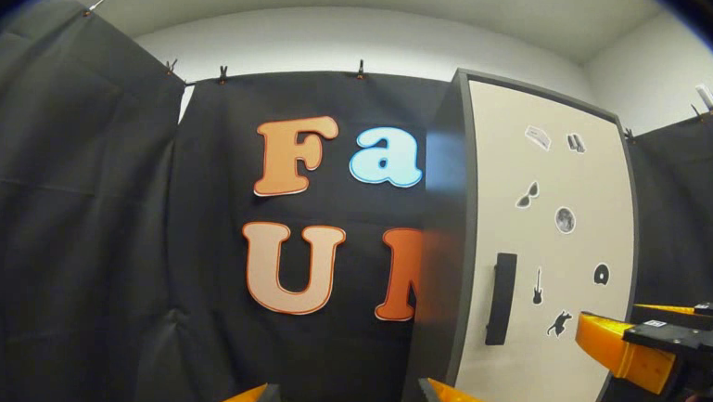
<question>Find the distance between the surface at 512,93 and the camera. Use a full sentence.</question>
<answer>The surface at 512,93 appears at a camera distance of 17.9 in.</answer>
<question>How far does the camera sit from the surface at 200,92? Use a full sentence.</question>
<answer>Along the camera's viewing axis, the surface at 200,92 is 40.0 in out.</answer>
<question>Guess how far the surface at 253,353 is from the lens. Use a full sentence.</question>
<answer>The surface at 253,353 has a depth from the camera of 31.7 in.</answer>
<question>Distance from camera: which is greater, the surface at 368,56 or the surface at 315,382? Use a full sentence.</question>
<answer>Depth comparison of the surface at 368,56 and the surface at 315,382: the farther is the surface at 368,56.</answer>
<question>Depth of the surface at 265,60 from the viewer? Use a full sentence.</question>
<answer>The surface at 265,60 sits 43.3 in from the camera.</answer>
<question>Estimate the camera's range to the surface at 295,101. Use a full sentence.</question>
<answer>The range from the camera to the surface at 295,101 is 40.5 in.</answer>
